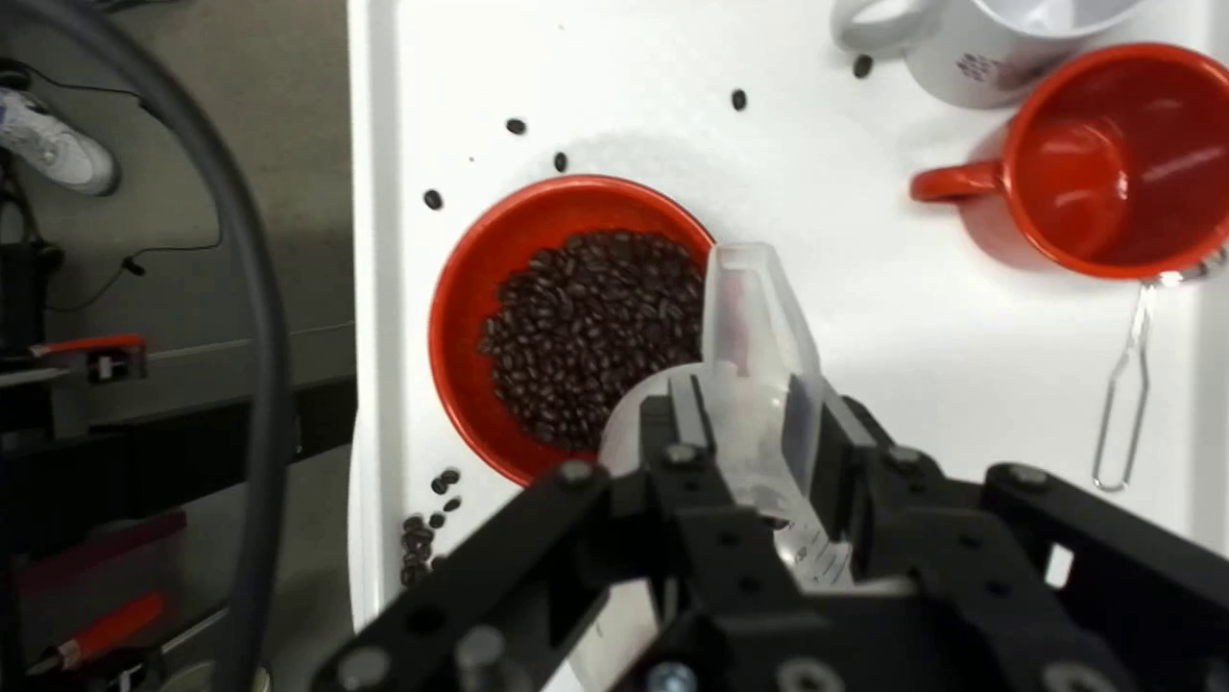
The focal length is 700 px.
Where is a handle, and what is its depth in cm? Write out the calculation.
Location: (953, 184)
Endpoints: (910, 191), (1000, 175)
Span in pixels = √((1000 - 910)² + (191 - 175)²) = 91 px
True span ≈ 4.2 cm
Distance from the camera = focal length × true span / span in pixels = 700 × 4.2 / 91 = 32.3 cm
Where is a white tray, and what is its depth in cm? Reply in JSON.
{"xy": [971, 347], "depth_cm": 36.2}
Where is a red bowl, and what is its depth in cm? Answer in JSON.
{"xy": [565, 205], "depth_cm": 36.3}
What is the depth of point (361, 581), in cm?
44.4
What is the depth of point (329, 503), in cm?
132.3
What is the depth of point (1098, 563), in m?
0.103
